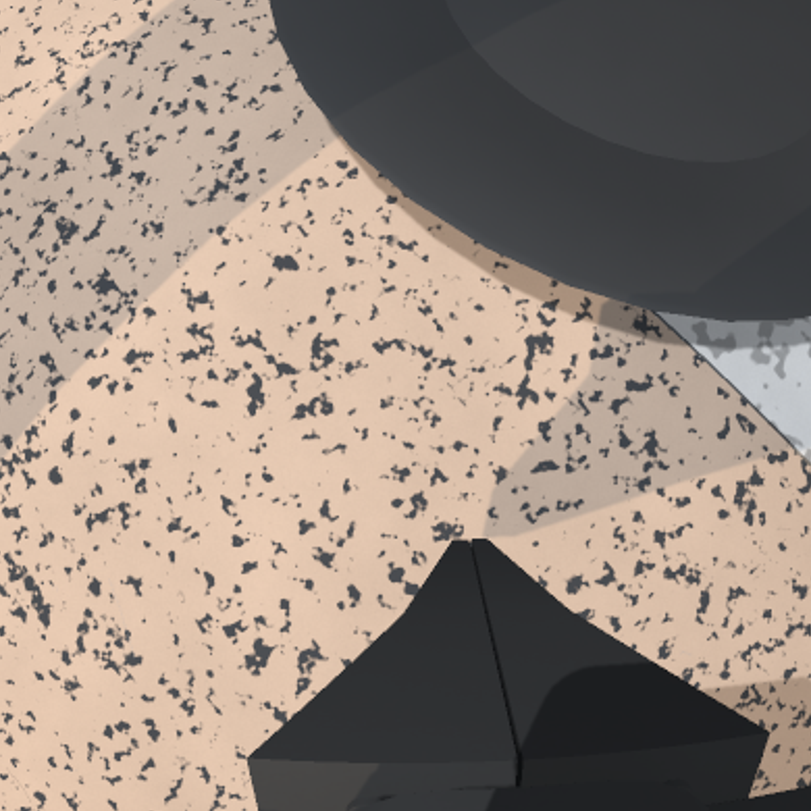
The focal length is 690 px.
Distance from the claw tips to the plate located at x=645, y=105 is estimated at 0.143 meters.
Relative to my fingers, pixel x=123, y=312 is on my left.
The axial distance from the jaws to pixel x=123, y=312 is 0.032 meters.
For pointing at pixel x=123, y=312, the required shift in the wrist image is up.
